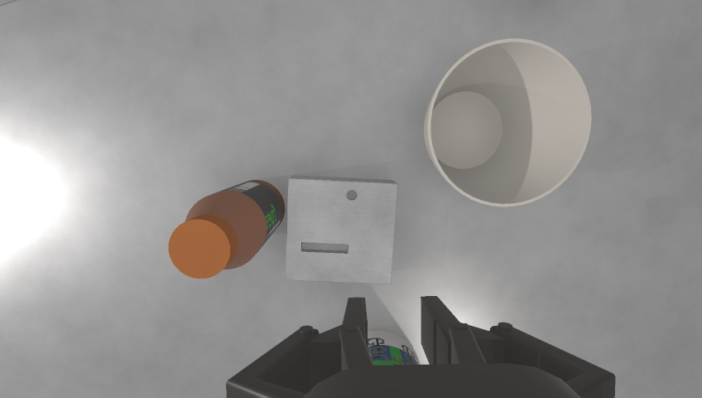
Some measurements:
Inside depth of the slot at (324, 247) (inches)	0.3
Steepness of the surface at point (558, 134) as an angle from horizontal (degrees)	80
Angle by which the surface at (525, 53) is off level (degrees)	82
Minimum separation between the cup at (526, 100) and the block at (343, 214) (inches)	1.1
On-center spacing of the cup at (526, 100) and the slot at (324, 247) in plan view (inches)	5.5
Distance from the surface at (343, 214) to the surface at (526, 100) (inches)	5.9
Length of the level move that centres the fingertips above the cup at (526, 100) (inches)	4.5
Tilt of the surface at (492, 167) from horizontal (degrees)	77
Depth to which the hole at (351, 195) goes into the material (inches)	0.2
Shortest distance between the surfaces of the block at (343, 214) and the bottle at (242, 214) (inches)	0.2
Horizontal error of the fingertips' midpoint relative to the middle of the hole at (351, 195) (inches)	1.7
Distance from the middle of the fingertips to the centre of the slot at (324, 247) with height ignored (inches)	1.4
